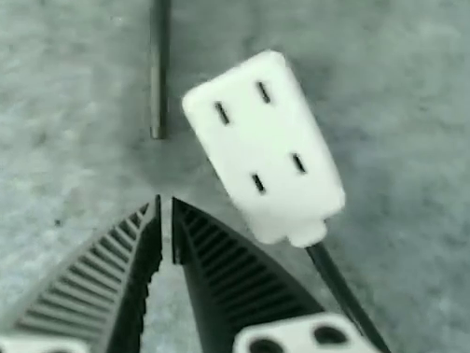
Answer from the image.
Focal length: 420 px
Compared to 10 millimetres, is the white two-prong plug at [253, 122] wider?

yes

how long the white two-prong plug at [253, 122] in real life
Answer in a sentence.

Lengthwise, the white two-prong plug at [253, 122] comes in at around 56 millimetres.

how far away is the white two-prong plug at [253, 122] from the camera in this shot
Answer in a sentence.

The white two-prong plug at [253, 122] has a depth from the camera of 111 millimetres.

